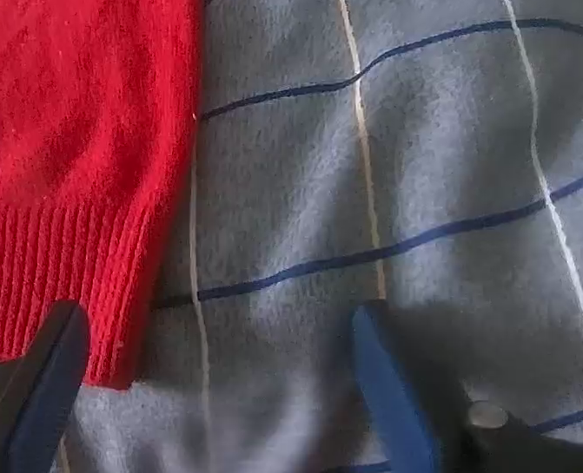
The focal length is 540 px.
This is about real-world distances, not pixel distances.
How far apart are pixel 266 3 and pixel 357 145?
64 mm

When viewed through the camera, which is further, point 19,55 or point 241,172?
point 19,55

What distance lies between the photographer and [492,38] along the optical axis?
0.14m

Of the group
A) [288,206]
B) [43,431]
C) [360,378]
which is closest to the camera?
[43,431]

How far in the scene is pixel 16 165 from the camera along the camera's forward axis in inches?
5.82

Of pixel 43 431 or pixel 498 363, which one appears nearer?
pixel 43 431

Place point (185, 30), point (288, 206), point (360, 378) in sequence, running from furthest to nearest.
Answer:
point (185, 30), point (288, 206), point (360, 378)

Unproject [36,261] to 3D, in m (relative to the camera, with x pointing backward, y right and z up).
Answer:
(-0.136, -0.069, -0.008)

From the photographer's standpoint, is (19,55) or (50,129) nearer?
(50,129)

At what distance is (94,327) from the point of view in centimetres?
12.5

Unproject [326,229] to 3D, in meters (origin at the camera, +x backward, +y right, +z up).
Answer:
(-0.127, 0.008, 0.002)

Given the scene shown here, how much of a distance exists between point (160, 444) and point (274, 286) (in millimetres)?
50

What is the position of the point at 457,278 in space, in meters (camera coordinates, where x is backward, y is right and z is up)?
(-0.116, 0.037, -0.010)

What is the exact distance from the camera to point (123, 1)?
170 mm

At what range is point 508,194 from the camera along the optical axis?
119 mm

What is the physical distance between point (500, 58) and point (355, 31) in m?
0.04

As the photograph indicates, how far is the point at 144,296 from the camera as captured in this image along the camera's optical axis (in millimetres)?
128

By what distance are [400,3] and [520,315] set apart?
9.6 cm

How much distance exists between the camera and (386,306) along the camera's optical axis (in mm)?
111

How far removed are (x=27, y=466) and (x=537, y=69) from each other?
14.6 cm

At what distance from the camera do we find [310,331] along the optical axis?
0.12 metres

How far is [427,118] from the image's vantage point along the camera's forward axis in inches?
5.11

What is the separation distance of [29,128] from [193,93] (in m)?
0.06
